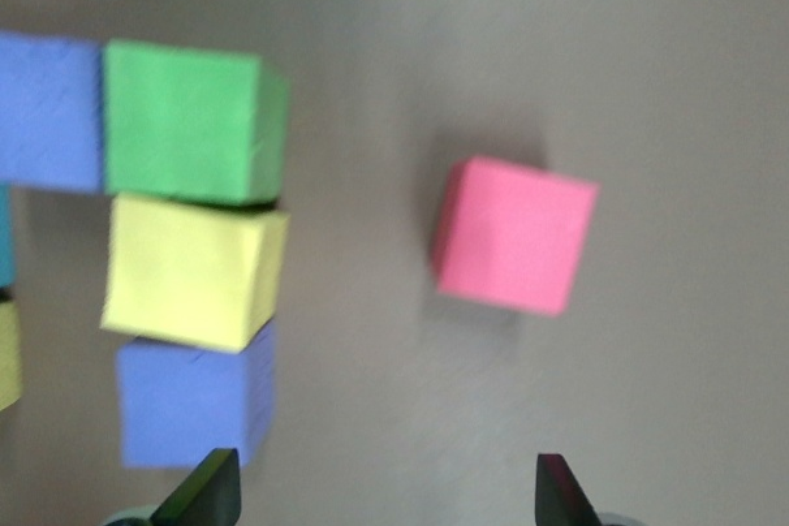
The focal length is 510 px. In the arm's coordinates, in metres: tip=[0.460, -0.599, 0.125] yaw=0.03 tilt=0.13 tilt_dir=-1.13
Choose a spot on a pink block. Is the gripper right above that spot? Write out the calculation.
Pink block: pixel (511, 233)
Spot straight below the gripper: (391, 349)
Offset right in the image ≈ 0.056 m
Offset up in the image ≈ 0.071 m
Image right, in the arm's axes = (cos(yaw), sin(yaw)) = (cos(0.03), sin(0.03)) = (1.000, 0.030)
Image up, in the arm's axes = (-sin(yaw), cos(yaw)) = (-0.030, 1.000)
Move = offset right * image right + offset up * image up = 0.056 * (1.000, 0.030) + 0.071 * (-0.030, 1.000) = (0.054, 0.073) m
Target = tip + move = (0.460, -0.599) + (0.054, 0.073) = (0.514, -0.526) m
Length of the move = sqrt(0.054^2 + 0.073^2) = 0.091 m
Lined up (within 0.02 m)? 0.091 >= 0.02, so no
